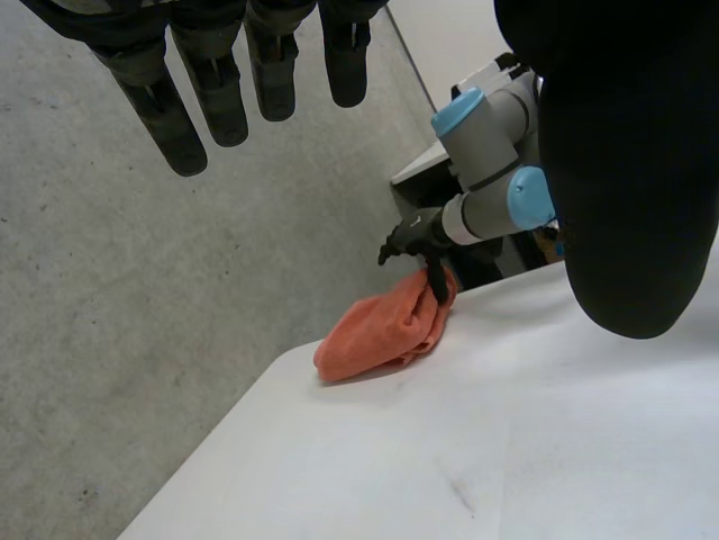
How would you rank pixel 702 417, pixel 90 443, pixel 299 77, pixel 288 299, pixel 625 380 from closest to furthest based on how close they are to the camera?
pixel 702 417 < pixel 625 380 < pixel 90 443 < pixel 288 299 < pixel 299 77

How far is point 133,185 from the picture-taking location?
79.4cm

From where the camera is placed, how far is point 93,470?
60.2 centimetres

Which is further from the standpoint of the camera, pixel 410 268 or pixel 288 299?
pixel 410 268

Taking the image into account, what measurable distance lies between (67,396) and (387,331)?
450 mm

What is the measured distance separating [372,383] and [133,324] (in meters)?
0.41

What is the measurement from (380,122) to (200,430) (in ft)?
4.91

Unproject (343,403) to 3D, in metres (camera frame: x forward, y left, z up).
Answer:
(0.609, 0.024, -0.179)

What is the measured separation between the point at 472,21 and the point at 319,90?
3.923ft

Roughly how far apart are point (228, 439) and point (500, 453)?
1.557 feet

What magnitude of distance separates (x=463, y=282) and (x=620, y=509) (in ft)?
5.64

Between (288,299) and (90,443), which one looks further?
(288,299)

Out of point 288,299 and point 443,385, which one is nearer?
point 443,385

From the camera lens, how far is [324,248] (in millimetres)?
1232

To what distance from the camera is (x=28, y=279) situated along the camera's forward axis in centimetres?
61.0

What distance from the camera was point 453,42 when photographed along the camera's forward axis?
2296mm

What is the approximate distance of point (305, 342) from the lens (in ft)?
3.44

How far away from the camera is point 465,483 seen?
0.37m

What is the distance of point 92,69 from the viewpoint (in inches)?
31.48

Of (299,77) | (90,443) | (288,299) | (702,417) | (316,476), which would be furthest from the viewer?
(299,77)

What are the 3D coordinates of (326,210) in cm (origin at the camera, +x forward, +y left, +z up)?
(130.3, 10.1, 18.5)

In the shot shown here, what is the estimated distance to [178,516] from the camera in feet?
1.85

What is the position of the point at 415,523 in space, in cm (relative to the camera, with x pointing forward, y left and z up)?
(36.1, -4.5, -20.6)
